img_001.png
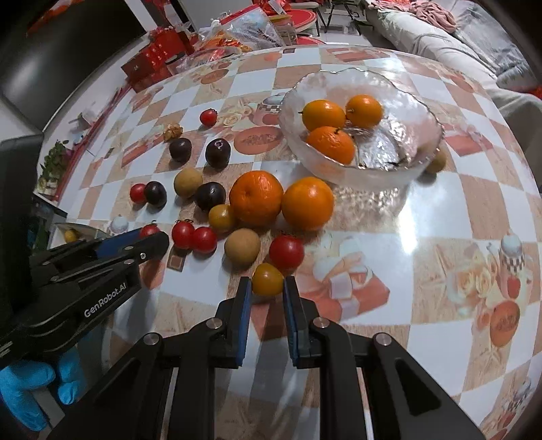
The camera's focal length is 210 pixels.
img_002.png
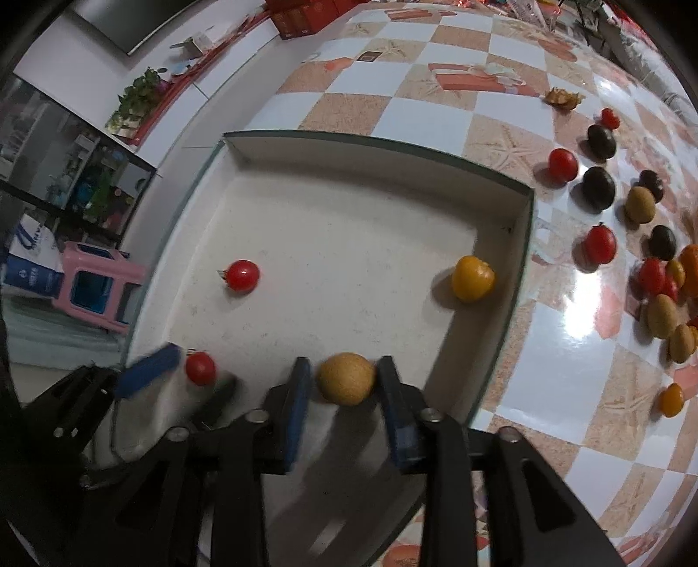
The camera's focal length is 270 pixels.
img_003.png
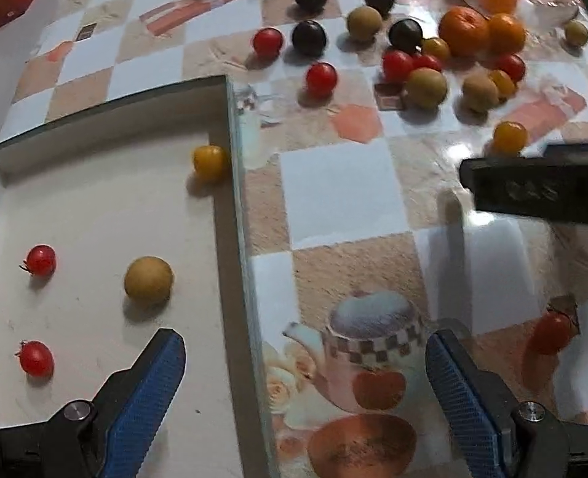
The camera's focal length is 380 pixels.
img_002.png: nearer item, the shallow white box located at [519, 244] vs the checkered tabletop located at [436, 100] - The shallow white box.
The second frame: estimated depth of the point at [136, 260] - 110 cm.
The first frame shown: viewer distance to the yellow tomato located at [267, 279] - 12 cm.
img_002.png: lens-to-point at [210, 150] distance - 110 cm.
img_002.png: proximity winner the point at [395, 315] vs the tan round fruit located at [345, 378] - The tan round fruit located at [345, 378].
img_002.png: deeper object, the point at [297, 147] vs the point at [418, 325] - The point at [297, 147].
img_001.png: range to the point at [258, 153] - 19 cm.
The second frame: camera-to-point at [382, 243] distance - 14 cm.
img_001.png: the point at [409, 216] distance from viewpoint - 13 cm.
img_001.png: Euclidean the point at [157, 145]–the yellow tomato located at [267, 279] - 25 cm.
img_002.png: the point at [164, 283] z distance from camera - 17 cm.
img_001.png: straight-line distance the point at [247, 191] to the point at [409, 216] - 12 cm.
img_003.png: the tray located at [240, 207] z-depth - 18 cm.
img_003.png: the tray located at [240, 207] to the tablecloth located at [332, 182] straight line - 6 cm.
